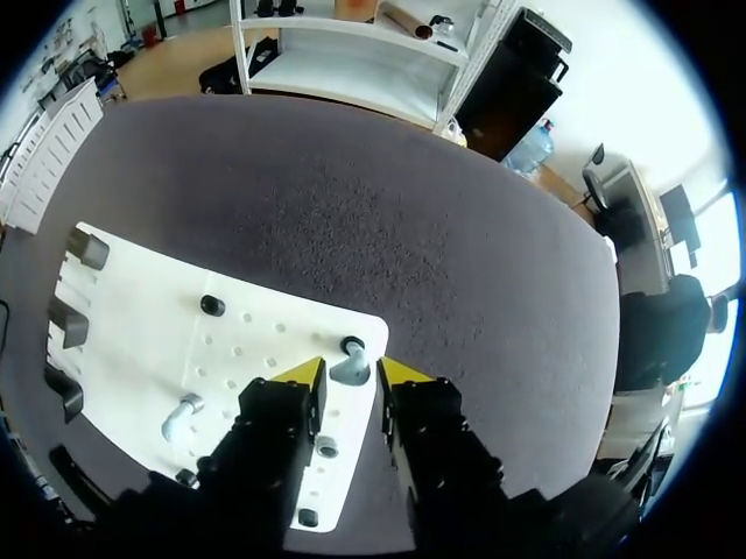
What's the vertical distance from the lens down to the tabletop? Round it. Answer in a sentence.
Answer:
It's 6 inches up.
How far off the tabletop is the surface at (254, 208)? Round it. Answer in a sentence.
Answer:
It's 0 inches up.
